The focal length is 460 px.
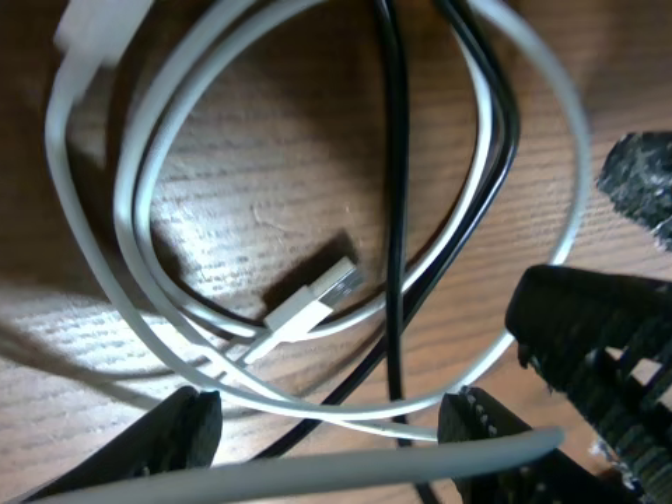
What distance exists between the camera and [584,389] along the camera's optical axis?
70 mm

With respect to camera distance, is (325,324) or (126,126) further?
(325,324)

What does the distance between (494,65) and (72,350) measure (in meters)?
0.113

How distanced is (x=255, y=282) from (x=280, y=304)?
1.1cm

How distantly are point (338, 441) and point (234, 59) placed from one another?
13.2 centimetres

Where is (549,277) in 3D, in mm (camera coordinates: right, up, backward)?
(32, -4, -68)

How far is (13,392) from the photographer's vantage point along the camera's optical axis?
0.324ft

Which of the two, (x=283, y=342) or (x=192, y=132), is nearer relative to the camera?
(x=192, y=132)

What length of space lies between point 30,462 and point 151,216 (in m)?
0.074

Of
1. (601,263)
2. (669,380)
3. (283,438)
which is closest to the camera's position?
(669,380)

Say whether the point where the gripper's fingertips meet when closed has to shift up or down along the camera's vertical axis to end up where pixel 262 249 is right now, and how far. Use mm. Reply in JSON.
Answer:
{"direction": "up", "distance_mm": 34}

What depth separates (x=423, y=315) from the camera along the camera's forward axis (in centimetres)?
14.4

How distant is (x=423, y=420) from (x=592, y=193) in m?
0.099

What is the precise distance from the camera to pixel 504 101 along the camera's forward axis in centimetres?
10.8

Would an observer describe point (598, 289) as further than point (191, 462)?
No

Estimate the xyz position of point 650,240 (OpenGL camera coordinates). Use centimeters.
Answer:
(12.4, 0.5, -17.9)

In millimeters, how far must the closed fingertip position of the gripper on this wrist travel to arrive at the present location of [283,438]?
60

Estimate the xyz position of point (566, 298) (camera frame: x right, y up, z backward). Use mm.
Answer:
(33, -7, -65)

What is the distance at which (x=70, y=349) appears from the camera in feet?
0.324

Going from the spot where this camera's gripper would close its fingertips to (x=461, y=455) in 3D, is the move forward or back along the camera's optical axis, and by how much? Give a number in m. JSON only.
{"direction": "back", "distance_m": 0.024}

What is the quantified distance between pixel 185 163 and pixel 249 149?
0.013 m

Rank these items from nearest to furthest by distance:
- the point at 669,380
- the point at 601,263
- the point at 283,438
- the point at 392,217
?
1. the point at 669,380
2. the point at 392,217
3. the point at 283,438
4. the point at 601,263

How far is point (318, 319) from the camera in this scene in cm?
12.4

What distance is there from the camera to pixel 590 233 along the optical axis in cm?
15.8

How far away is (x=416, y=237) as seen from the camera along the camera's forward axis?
12.4cm

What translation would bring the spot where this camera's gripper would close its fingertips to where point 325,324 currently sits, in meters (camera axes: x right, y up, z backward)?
(-0.001, 0.014, -0.033)

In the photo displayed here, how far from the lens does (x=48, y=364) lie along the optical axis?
98mm
